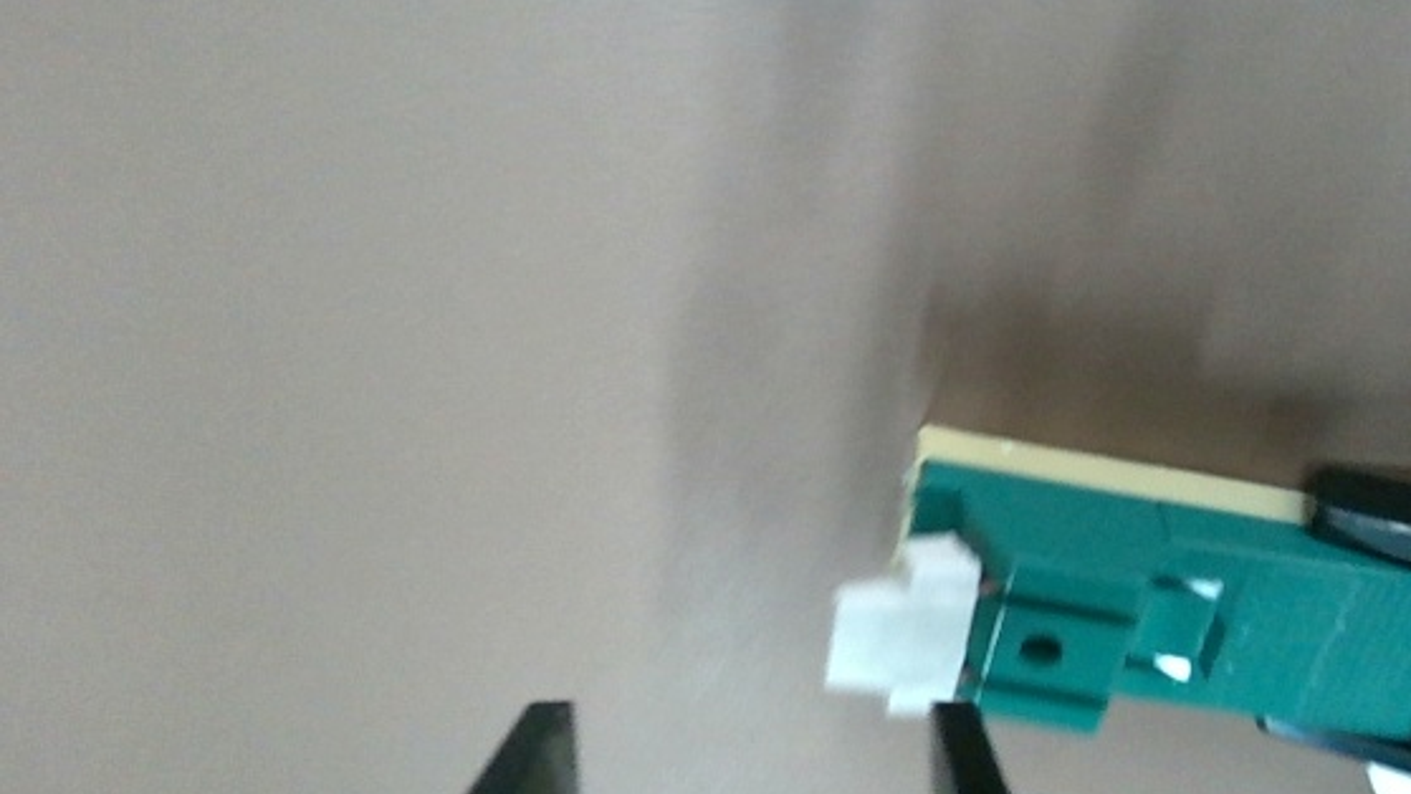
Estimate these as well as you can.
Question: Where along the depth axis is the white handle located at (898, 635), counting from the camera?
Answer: About 200 mm

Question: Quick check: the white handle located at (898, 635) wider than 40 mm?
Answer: No

